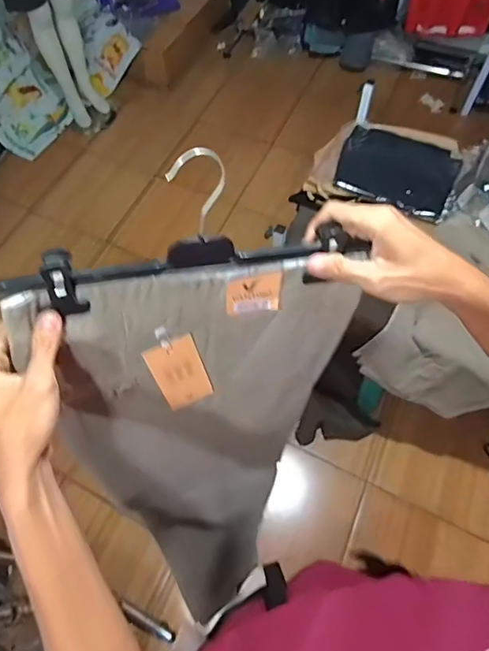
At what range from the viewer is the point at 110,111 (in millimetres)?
2088

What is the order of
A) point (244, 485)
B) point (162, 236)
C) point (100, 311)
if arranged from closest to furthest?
point (100, 311)
point (244, 485)
point (162, 236)

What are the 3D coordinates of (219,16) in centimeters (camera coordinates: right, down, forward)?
(-12.7, -158.6, 226.5)

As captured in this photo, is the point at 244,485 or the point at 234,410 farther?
the point at 244,485

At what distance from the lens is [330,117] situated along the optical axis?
1988 mm

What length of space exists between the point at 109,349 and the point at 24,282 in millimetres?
107

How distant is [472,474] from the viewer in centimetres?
150.5

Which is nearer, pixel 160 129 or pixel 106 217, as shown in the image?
pixel 106 217

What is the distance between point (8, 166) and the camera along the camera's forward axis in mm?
1928

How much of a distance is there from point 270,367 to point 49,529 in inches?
11.12

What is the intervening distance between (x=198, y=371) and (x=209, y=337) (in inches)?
2.18

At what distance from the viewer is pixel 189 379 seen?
550mm

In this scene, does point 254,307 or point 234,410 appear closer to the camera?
point 254,307

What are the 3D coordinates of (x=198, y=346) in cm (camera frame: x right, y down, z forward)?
(-5.1, 1.8, 51.2)

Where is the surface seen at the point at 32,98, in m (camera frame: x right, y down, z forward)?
(-0.981, -1.053, 2.014)

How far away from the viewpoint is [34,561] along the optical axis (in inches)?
14.69

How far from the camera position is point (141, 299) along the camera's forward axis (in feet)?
1.422

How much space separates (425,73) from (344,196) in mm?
1234

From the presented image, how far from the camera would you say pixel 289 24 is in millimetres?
2137

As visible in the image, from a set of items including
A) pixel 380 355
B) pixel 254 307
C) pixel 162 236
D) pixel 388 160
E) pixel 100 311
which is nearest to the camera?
pixel 100 311

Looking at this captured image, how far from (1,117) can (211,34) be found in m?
1.102

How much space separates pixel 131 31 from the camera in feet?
6.450

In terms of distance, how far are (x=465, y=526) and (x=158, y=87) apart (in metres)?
2.067
